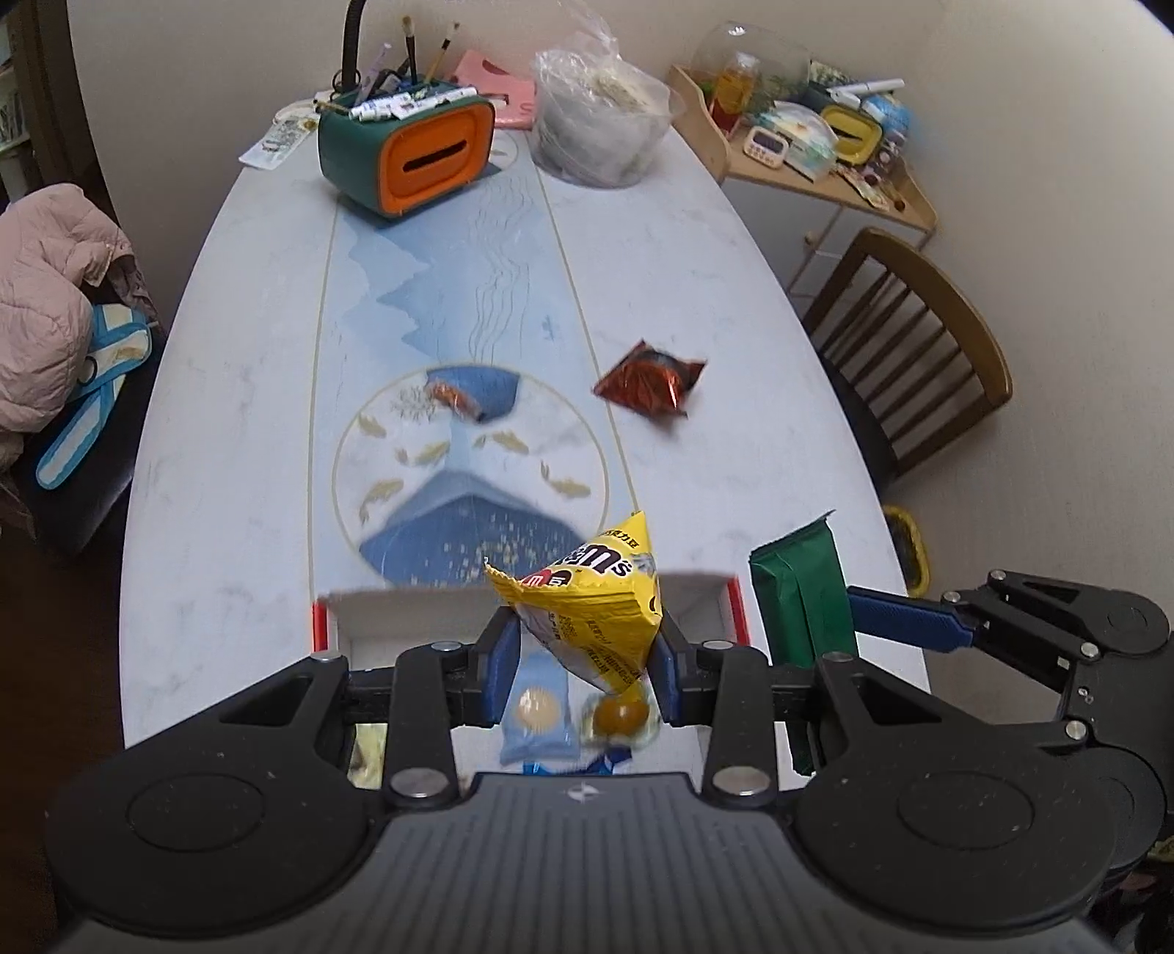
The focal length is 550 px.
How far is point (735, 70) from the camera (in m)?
0.758
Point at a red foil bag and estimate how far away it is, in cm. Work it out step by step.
Pixel: (650, 382)
Edges: (635, 410), (659, 351)
Size in the image = sqrt((659 - 635)^2 + (410 - 351)^2) = 64 px
Real size: about 6.4 cm
Depth = focal length * real size / size in the image = 550 * 6.4 / 64 = 55.0 cm
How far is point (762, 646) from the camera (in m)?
0.464
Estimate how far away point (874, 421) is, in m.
1.112
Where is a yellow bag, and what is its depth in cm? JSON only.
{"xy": [593, 607], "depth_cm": 13.3}
